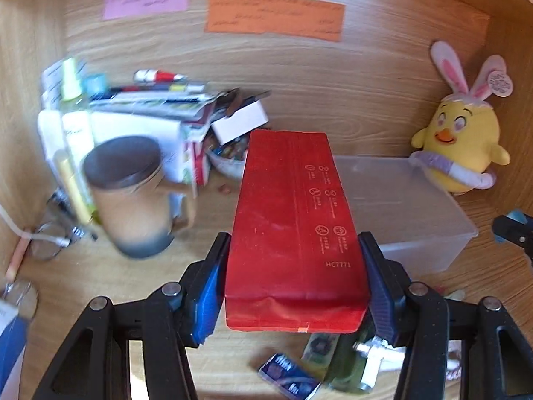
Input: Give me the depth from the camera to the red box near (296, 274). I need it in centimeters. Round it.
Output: 9 centimeters
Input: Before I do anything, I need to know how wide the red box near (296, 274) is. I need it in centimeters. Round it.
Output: 5 centimeters
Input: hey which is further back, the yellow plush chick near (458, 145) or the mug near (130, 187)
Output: the yellow plush chick
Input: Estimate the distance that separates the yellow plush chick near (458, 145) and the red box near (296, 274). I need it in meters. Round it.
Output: 0.40 meters
